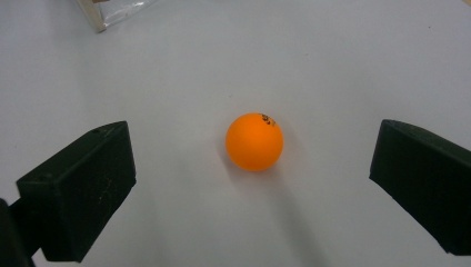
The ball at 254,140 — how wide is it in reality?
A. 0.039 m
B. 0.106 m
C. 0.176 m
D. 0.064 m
A
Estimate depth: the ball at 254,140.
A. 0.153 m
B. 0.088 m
A
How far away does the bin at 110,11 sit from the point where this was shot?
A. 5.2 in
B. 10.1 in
B
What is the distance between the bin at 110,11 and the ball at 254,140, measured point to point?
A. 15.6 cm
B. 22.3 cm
B
